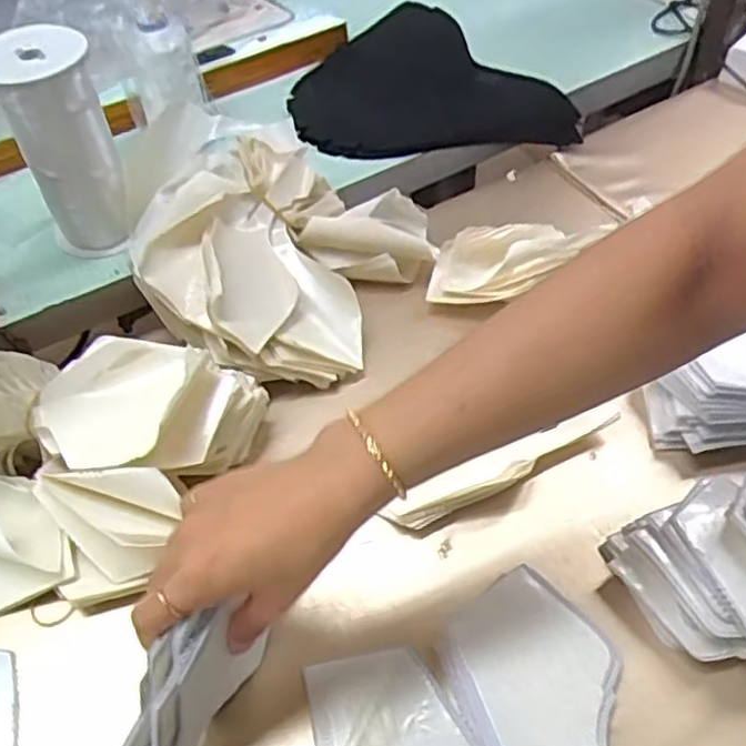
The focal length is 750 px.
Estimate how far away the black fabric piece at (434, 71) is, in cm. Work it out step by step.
Endpoints: (289, 115), (568, 96)
Physical span ~ 28.7 cm
Apparent span = sqrt((568 - 289)**2 + (115 - 96)**2) = 280 px
Depth = focal length * physical span / apparent span = 750 * 28.7 / 280 = 76.9 cm
